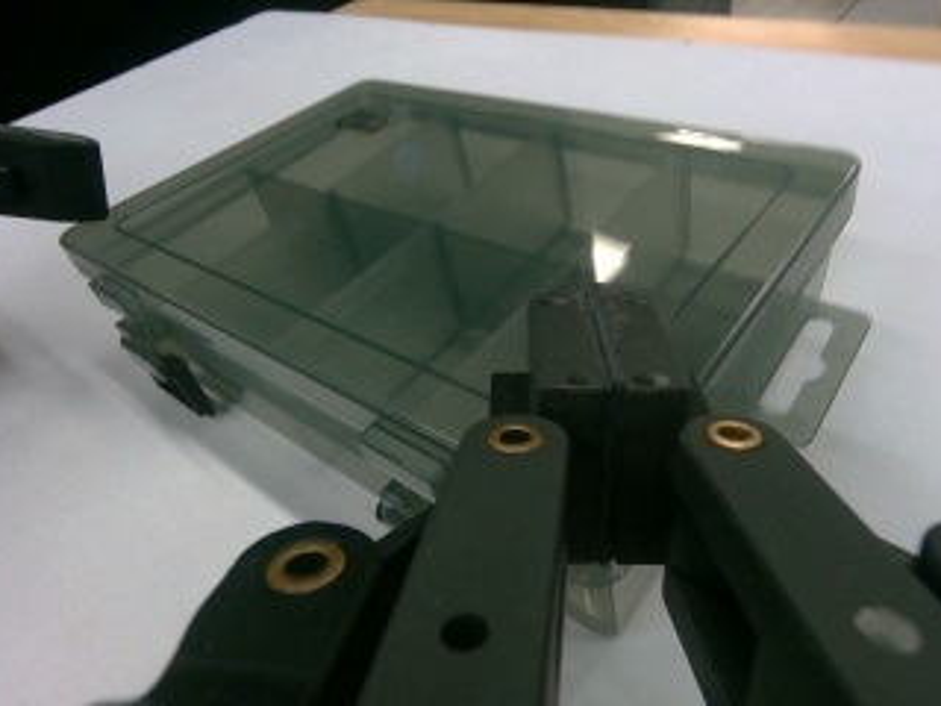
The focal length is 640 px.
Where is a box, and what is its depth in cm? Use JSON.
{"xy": [319, 272], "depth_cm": 21.5}
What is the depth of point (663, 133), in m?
0.20
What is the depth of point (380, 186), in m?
0.22
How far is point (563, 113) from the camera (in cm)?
21.7
